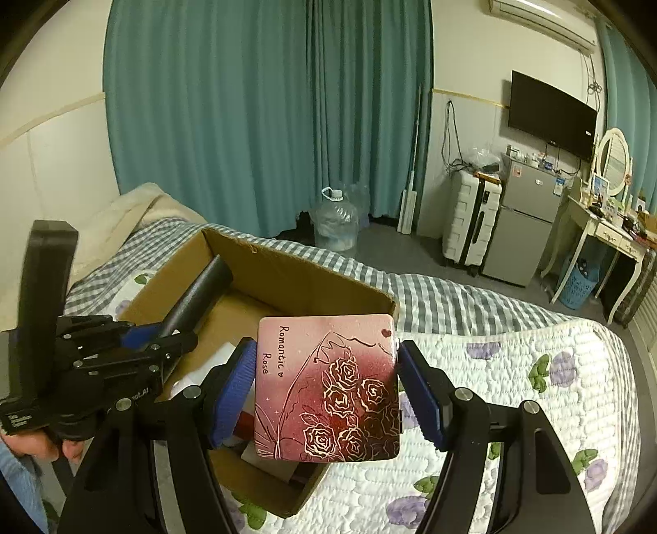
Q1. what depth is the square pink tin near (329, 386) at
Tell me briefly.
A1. It's about 10.4 cm away.

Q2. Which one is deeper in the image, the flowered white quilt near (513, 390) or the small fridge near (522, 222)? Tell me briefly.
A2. It's the small fridge.

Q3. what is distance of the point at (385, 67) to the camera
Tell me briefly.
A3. 135.0 cm or so.

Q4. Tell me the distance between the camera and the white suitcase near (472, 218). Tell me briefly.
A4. Estimated at 131.6 cm.

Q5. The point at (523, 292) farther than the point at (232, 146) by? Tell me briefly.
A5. My estimate is 19.3 cm.

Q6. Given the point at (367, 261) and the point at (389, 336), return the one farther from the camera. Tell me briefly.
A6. The farther one is the point at (367, 261).

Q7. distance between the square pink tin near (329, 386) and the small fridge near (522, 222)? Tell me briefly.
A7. approx 162.6 cm

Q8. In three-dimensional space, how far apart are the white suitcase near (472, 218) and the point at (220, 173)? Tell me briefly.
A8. It's about 145.3 cm.

